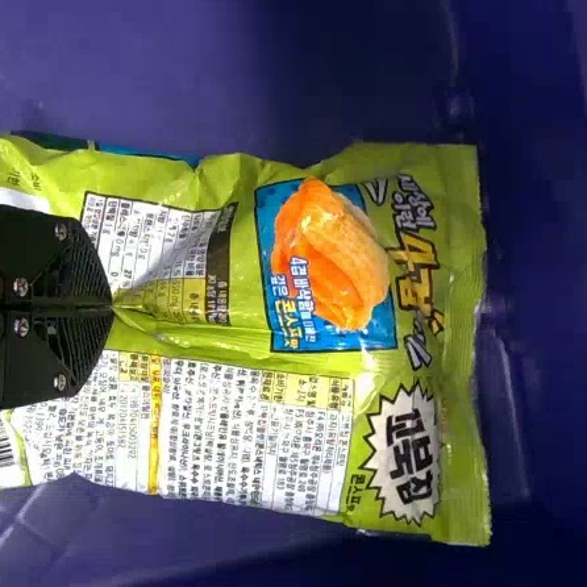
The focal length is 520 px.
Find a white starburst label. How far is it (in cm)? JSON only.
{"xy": [403, 438], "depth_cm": 19.1}
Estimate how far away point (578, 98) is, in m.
0.18
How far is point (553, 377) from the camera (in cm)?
21.5
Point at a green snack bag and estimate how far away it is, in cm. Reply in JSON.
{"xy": [283, 369], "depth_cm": 18.5}
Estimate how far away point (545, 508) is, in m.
0.23
